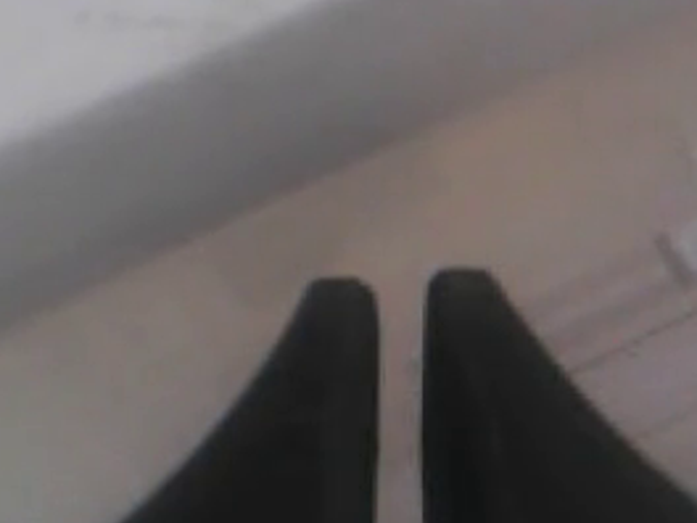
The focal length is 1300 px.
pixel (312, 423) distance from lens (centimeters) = 9.1
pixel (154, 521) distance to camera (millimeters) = 76
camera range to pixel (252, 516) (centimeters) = 7.9
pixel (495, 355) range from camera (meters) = 0.101
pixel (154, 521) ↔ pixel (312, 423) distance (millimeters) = 18
